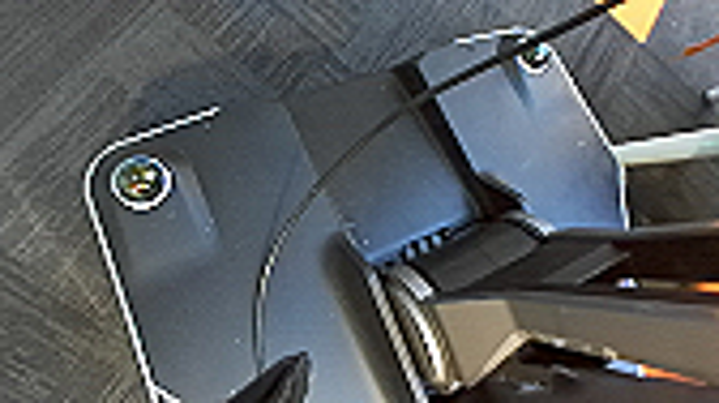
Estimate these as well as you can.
### What distance separates pixel x=92, y=122 from the camera?
1. 4.19 m 2. 0.63 m 3. 1.18 m 4. 2.23 m
2.

### Give the 3D distance separating pixel x=92, y=122 and pixel x=173, y=45.
1. 0.10 m 2. 0.20 m
2.

### I need the actual distance from pixel x=40, y=70 to pixel x=139, y=49, not the on-screen one.
1. 0.08 m 2. 0.15 m
2.

### Next, the distance between pixel x=365, y=57 and pixel x=70, y=75.
1. 1.96 m 2. 0.53 m 3. 1.02 m 4. 0.28 m
2.

### Would pixel x=173, y=45 be more than 0.28 m from the camera in this shot?
1. Yes 2. No
1.

### Report the depth value at pixel x=40, y=70.
1. 0.62 m 2. 0.40 m 3. 0.96 m
1.

### the depth at pixel x=70, y=75?
1. 0.63 m 2. 0.30 m 3. 0.14 m
1.

### I wonder if pixel x=365, y=57 is further away from the camera than pixel x=40, y=169.
1. Yes 2. No
1.

